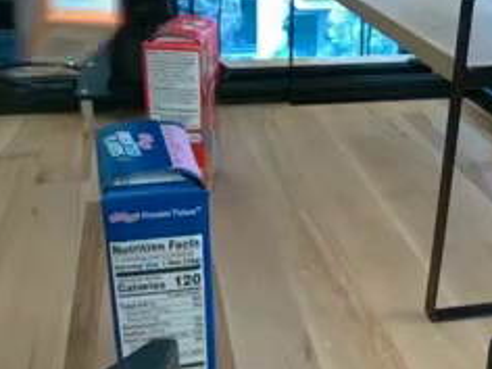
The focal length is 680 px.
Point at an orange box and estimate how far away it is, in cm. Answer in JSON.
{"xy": [178, 48], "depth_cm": 46.1}
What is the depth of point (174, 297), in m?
0.28
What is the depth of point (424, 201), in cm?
53.4
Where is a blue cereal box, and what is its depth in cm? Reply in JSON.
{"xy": [151, 182], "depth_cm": 25.8}
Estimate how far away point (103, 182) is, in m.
0.26
